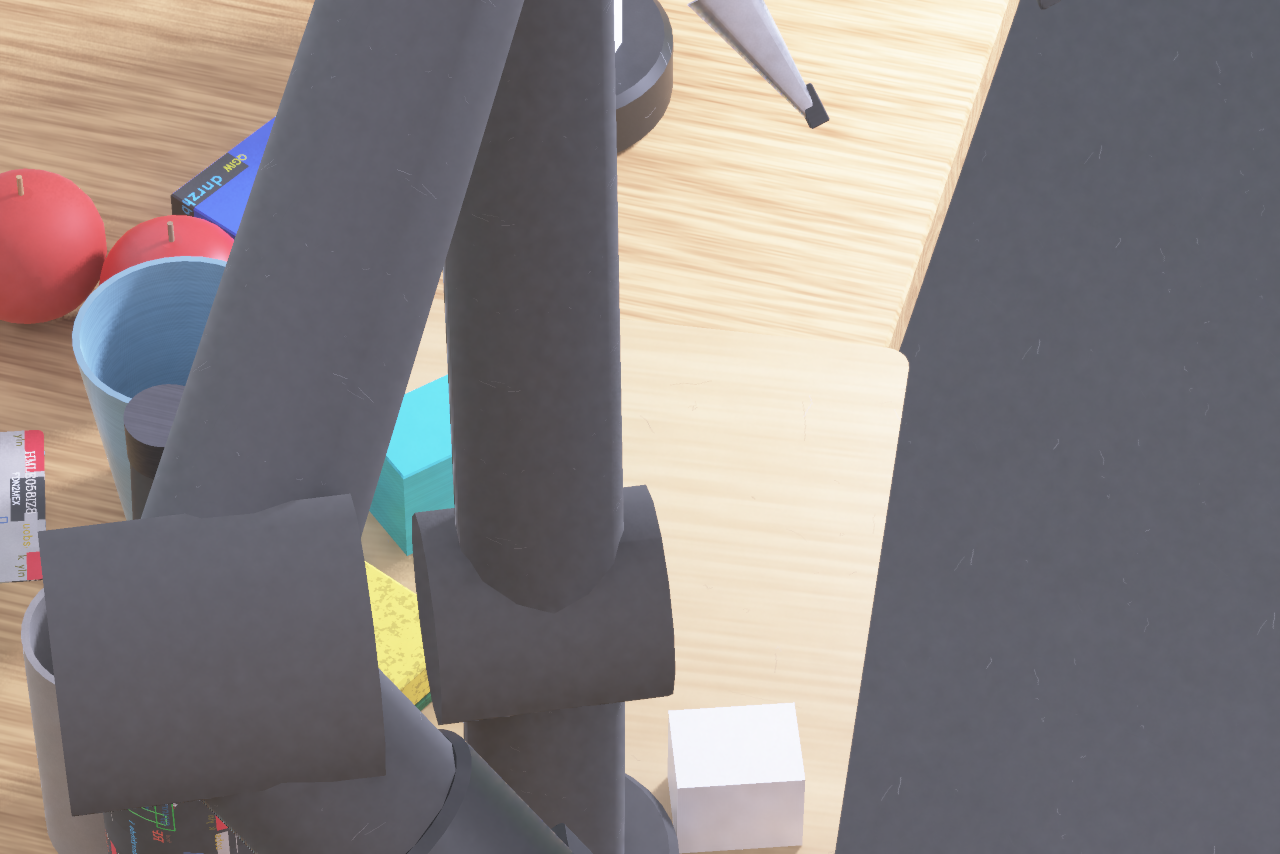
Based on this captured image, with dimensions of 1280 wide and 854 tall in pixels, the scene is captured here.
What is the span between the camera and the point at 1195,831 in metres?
3.089

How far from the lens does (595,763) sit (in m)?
1.813

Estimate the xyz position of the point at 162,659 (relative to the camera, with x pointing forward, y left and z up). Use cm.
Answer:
(128.8, 12.6, -6.1)

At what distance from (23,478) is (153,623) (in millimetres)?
788

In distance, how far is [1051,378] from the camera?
336.2cm

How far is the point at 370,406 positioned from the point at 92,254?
76.7 cm

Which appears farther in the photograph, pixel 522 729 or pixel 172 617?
pixel 522 729

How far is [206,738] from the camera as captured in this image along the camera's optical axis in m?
1.296

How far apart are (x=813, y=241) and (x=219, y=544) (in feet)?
2.926

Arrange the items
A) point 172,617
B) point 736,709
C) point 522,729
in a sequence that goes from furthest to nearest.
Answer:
point 736,709 → point 522,729 → point 172,617

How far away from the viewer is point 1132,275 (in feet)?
11.260

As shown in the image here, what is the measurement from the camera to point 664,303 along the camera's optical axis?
2142mm

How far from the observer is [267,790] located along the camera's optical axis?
1.318 metres

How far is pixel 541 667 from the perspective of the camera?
1.749 metres

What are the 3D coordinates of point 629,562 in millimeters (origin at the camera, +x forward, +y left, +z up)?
(1749, 4, -49)

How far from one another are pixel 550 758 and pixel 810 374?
36.0cm

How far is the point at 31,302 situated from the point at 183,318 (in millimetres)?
96

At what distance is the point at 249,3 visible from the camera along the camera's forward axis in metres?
2.276

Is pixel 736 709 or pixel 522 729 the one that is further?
pixel 736 709

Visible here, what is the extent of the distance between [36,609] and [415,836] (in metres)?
0.561

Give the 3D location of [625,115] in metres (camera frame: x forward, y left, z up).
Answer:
(2.188, 0.007, 0.140)

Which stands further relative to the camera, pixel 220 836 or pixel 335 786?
pixel 220 836

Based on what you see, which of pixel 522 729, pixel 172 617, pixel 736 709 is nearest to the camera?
pixel 172 617
